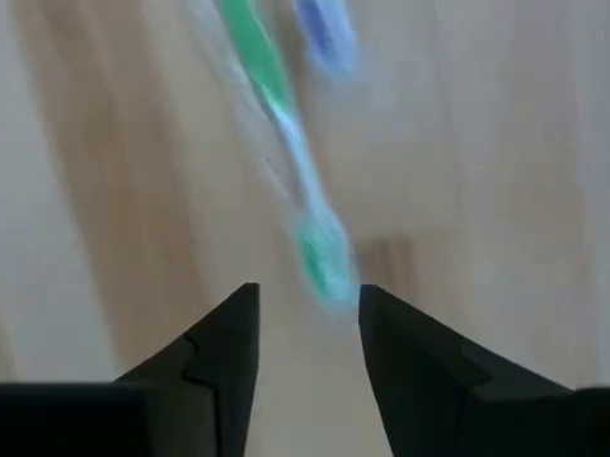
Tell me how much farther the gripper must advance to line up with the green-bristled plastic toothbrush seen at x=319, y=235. Around 0.036 m forward.
